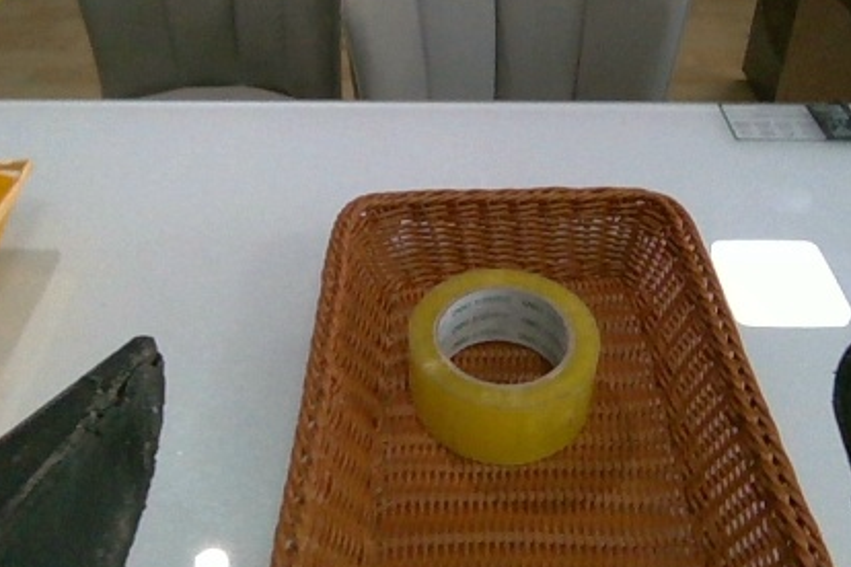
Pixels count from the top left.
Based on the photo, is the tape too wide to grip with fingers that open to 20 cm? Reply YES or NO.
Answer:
NO
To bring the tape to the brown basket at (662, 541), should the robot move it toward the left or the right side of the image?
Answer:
right
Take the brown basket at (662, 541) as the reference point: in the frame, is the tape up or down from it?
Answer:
up
